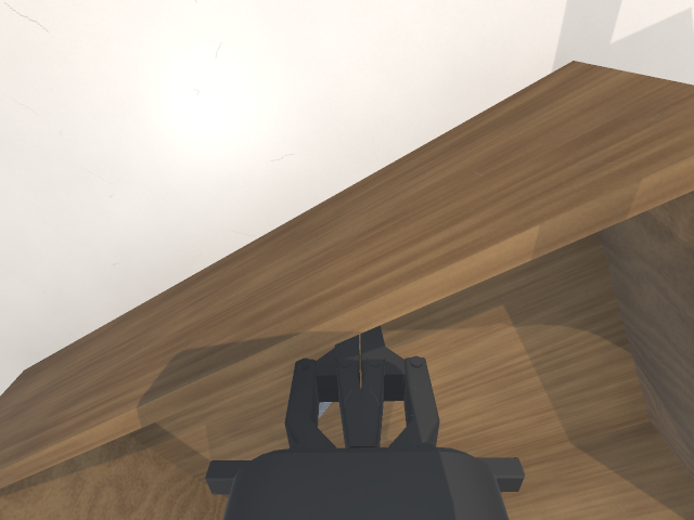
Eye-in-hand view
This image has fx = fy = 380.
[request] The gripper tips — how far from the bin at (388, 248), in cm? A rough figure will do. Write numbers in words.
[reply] Eight centimetres
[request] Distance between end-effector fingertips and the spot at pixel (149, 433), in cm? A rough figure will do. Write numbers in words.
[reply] Sixteen centimetres
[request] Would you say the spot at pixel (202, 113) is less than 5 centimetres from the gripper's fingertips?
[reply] No
